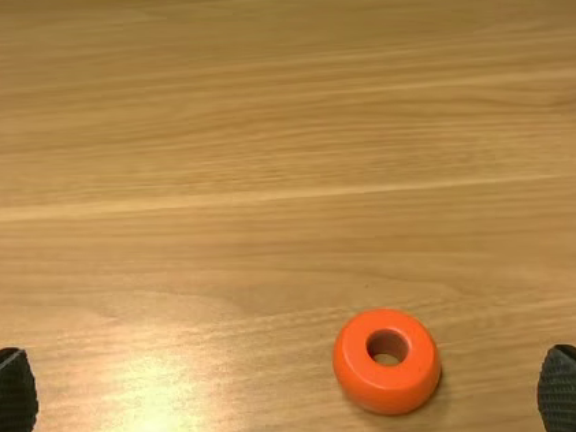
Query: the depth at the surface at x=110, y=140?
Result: Somewhere near 358 millimeters.
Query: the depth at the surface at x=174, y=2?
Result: Somewhere near 517 millimeters.
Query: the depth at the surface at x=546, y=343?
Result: Somewhere near 238 millimeters.
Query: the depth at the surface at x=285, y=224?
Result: Somewhere near 296 millimeters.
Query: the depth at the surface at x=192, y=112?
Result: Somewhere near 377 millimeters.
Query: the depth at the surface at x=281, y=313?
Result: Somewhere near 255 millimeters.
